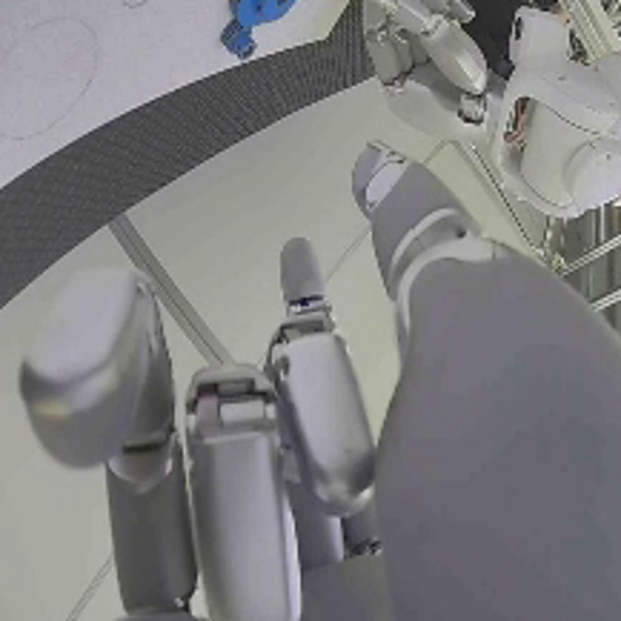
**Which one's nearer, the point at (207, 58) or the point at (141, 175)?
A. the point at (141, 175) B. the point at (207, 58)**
B. the point at (207, 58)

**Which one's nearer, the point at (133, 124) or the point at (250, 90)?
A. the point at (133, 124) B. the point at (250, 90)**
A. the point at (133, 124)

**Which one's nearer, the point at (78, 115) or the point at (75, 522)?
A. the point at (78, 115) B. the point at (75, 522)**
A. the point at (78, 115)

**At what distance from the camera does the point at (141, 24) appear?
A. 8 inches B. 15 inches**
A. 8 inches

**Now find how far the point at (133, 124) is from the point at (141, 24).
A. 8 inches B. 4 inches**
B. 4 inches

